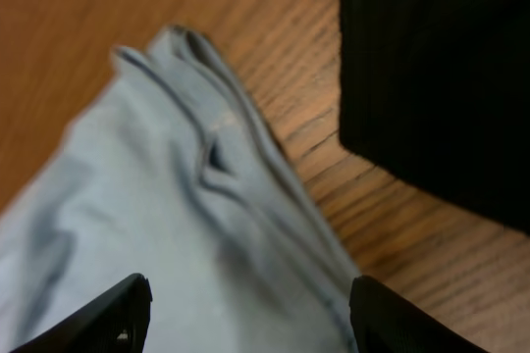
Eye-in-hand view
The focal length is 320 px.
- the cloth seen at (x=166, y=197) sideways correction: Left by 4.0 centimetres.
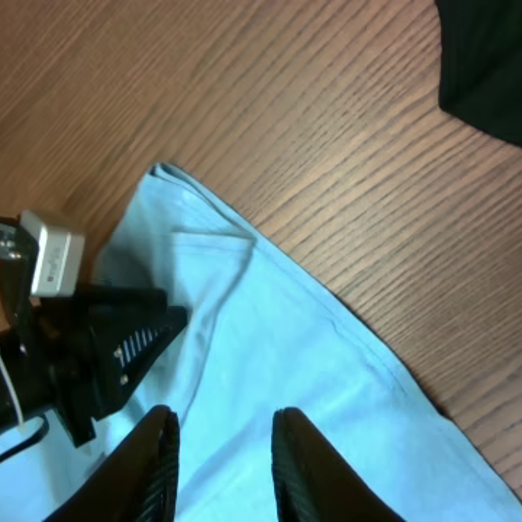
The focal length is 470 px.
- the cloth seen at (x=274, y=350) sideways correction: Right by 3.4 centimetres.
